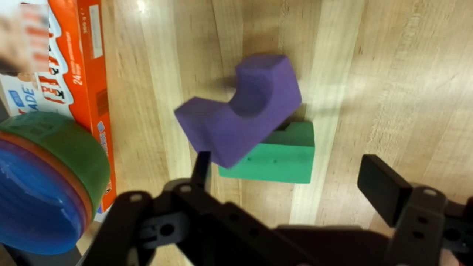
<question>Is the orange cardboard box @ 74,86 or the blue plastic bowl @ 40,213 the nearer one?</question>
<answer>The nearer one is the orange cardboard box.</answer>
